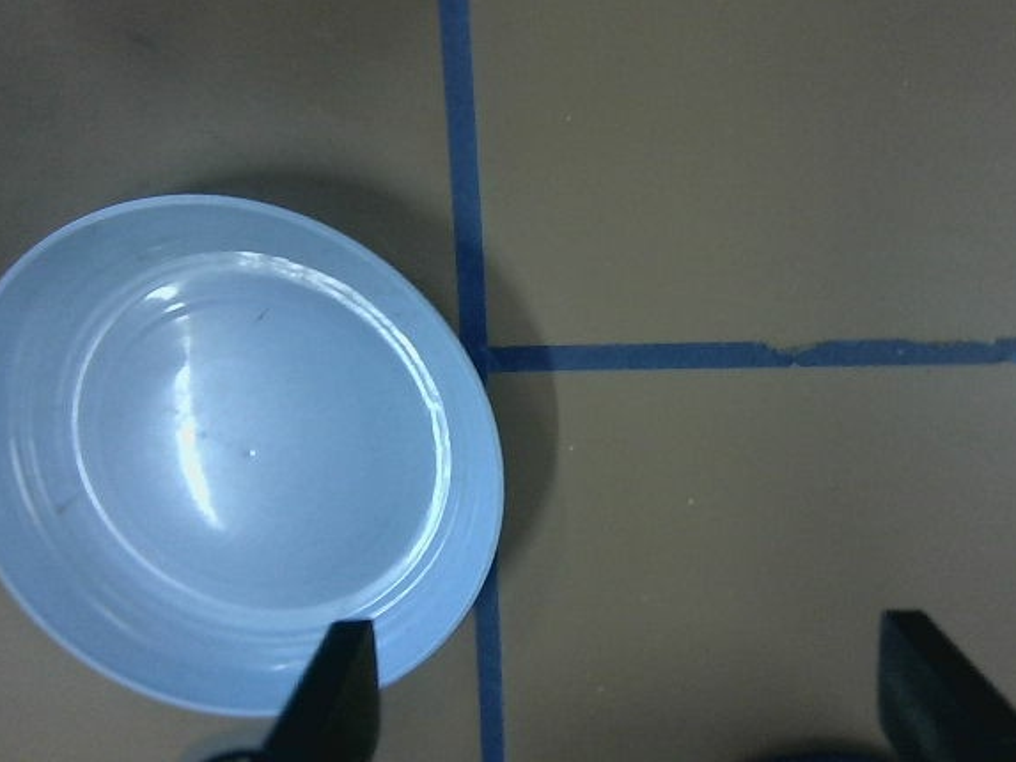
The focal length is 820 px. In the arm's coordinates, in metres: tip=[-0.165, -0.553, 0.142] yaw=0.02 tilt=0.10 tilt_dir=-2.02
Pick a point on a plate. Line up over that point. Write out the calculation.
Plate: at (245, 443)
Where the gripper would land: (613, 412)
Gap right in the image ≈ -0.138 m
Gap up in the image ≈ -0.010 m
Image right, in the arm's axes = (cos(yaw), sin(yaw)) = (cos(0.02), sin(0.02)) = (1.000, 0.020)
Image up, in the arm's axes = (-sin(yaw), cos(yaw)) = (-0.020, 1.000)
Move = gap right * image right + gap up * image up = -0.138 * (1.000, 0.020) + (-0.010) * (-0.020, 1.000) = (-0.138, -0.013) m
Goal = tip + move = (-0.165, -0.553) + (-0.138, -0.013) = (-0.303, -0.566) m
Distance to move = sqrt((-0.138)^2 + (-0.013)^2) = 0.139 m
Lined up before moving (within 0.02 m)? 0.139 >= 0.02, so no
